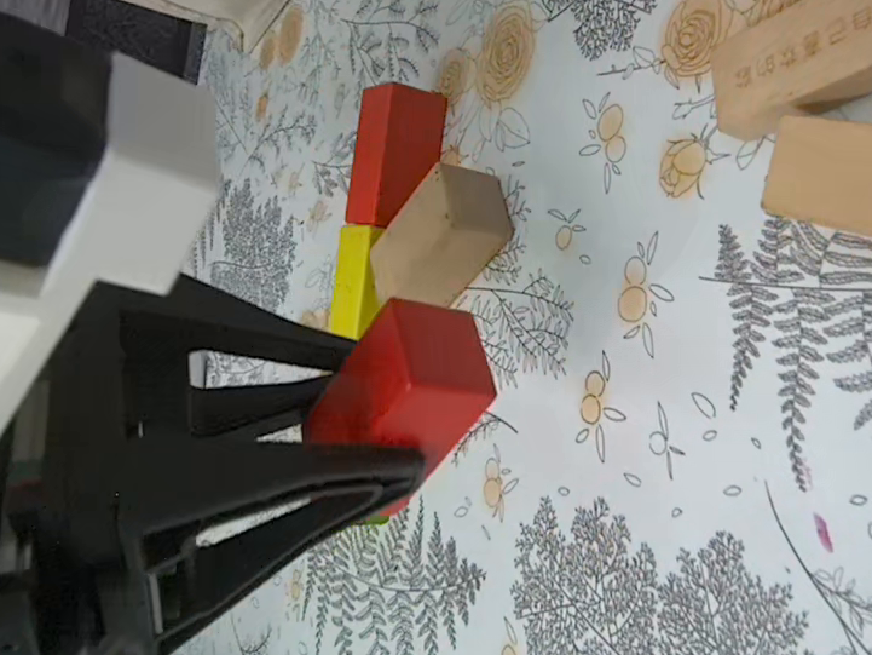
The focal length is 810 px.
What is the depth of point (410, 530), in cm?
34.9
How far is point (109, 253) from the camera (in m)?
0.144
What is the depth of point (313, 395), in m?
0.241
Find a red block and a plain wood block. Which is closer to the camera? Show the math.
Red block: at (396, 150), depth ≈ 36.1 cm
Plain wood block: at (440, 230), depth ≈ 31.1 cm
Comparison: 31.1 < 36.1
Closer: plain wood block
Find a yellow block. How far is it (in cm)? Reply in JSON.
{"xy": [356, 280], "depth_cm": 35.7}
